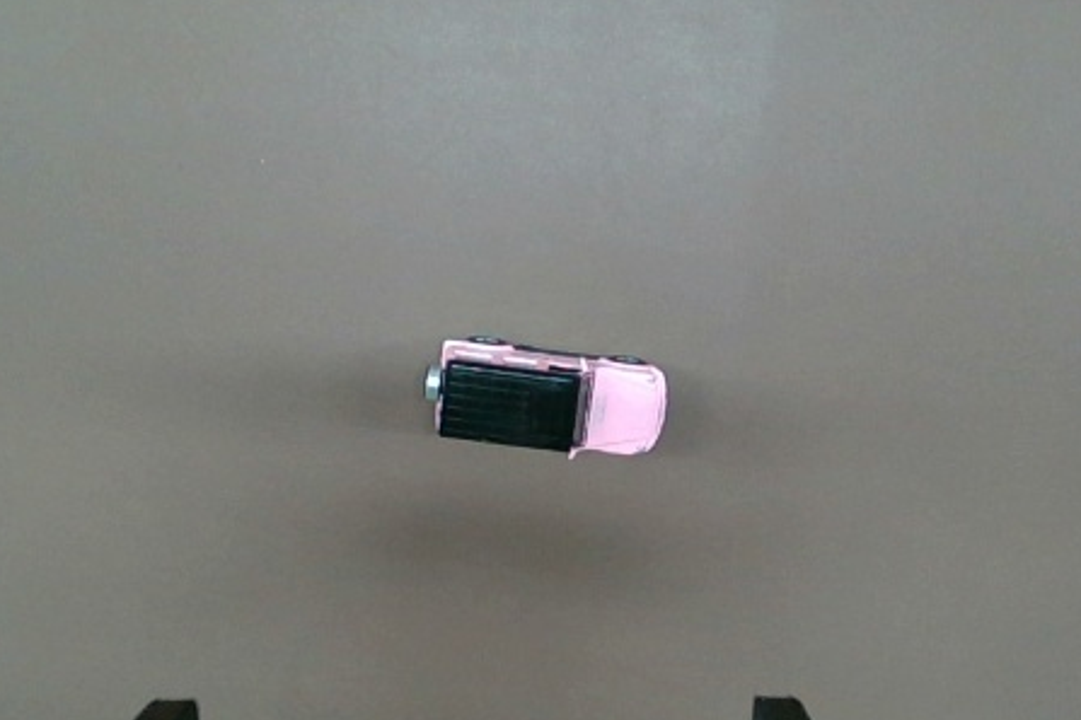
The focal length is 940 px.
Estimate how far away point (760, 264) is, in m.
0.527
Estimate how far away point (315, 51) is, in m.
0.512
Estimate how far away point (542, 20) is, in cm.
50.8
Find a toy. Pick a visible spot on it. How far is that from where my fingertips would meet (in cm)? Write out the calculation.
Where the fingertips would meet: at (478, 717), depth ≈ 16.4 cm
Toy: at (494, 390), depth ≈ 48.1 cm
Ahead = object depth - fingertip depth = 48.1 - 16.4 = 31.7 cm
Right of the fingertips ≈ -1.1 cm
Down from the fingertips ≈ -4.8 cm
Straight-line distance = sqrt(ahead^2 + right^2 + down^2) = sqrt(31.7^2 + (-1.1)^2 + (-4.8)^2) = 32.1 cm
